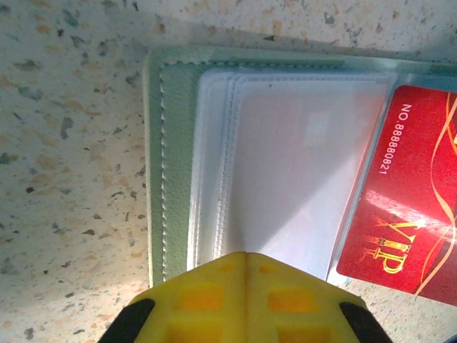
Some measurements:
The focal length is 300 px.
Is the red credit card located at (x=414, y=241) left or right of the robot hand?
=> Right
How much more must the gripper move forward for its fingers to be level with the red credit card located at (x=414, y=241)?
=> Approx. 0.021 m
